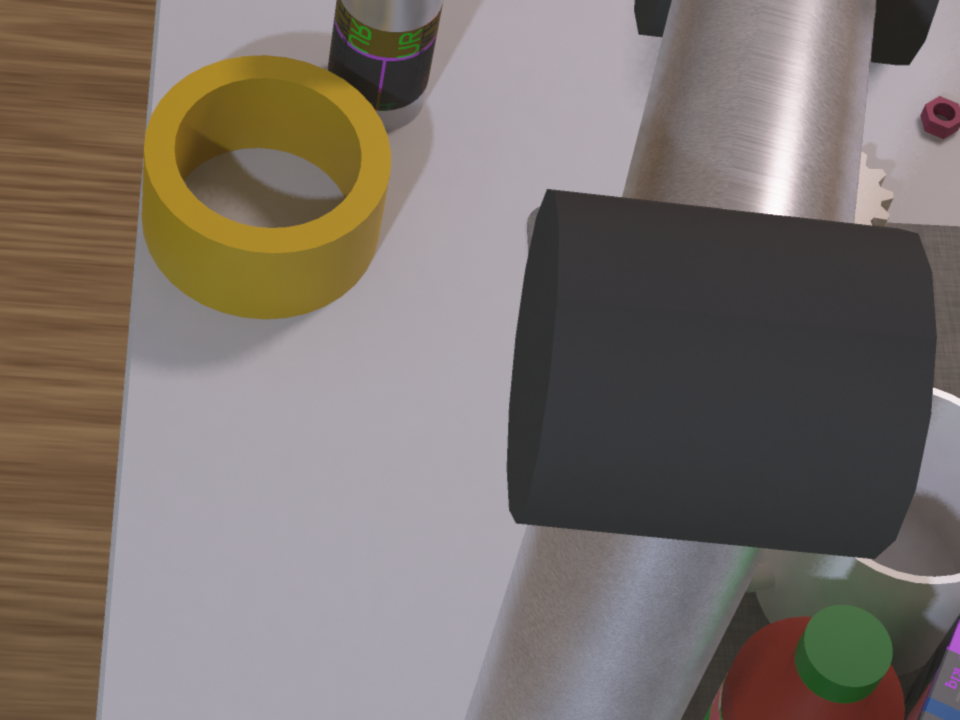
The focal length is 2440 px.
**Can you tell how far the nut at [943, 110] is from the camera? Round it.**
44 inches

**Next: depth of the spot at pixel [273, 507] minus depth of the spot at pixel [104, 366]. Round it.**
-37 inches

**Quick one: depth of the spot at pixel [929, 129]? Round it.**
44 inches

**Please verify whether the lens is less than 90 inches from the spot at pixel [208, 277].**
yes

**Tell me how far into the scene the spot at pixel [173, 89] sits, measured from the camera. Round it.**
39 inches

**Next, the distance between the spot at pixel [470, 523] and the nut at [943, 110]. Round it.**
12 inches

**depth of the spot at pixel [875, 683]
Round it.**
32 inches

